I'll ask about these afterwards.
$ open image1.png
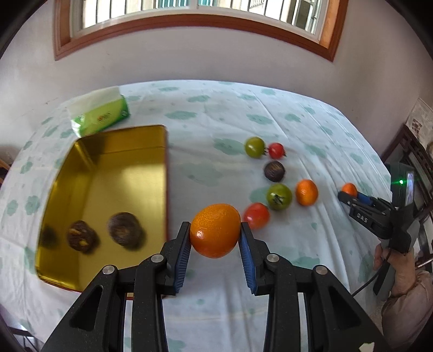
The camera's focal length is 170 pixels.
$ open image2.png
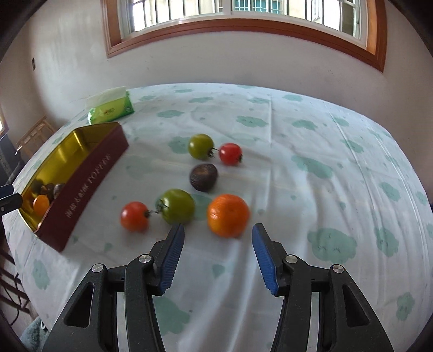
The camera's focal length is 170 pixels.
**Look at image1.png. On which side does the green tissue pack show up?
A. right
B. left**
B. left

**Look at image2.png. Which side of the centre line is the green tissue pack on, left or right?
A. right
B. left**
B. left

